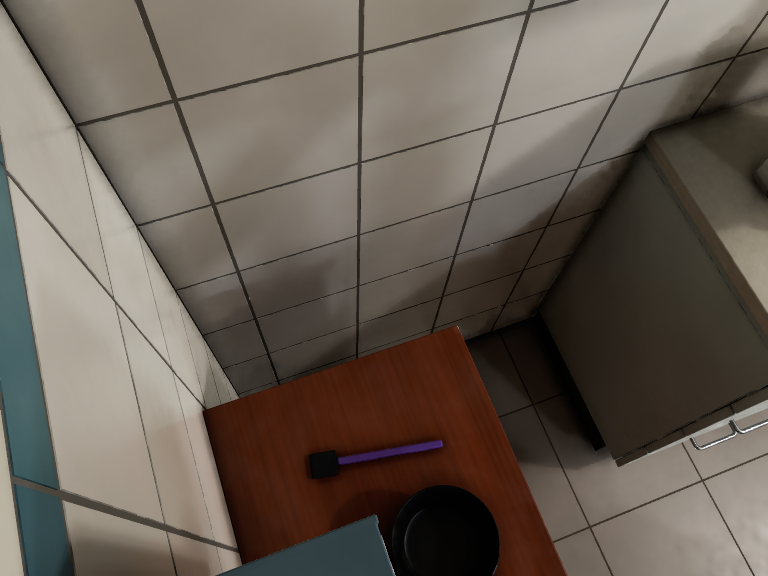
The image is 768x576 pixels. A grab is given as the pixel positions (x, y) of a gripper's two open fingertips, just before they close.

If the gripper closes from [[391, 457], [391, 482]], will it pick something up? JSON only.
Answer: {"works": false, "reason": "finger_hits_object"}

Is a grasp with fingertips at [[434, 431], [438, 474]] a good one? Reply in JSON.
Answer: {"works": false, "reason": "off_balance"}

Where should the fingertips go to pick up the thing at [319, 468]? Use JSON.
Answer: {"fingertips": [[374, 444], [378, 468]]}

